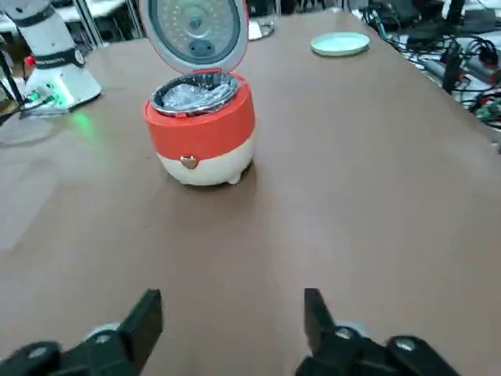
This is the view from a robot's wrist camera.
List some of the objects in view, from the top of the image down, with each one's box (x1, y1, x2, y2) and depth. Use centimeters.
1. red white rice cooker: [140, 0, 255, 186]; 51.4 cm
2. light green plate: [311, 32, 369, 56]; 99.0 cm

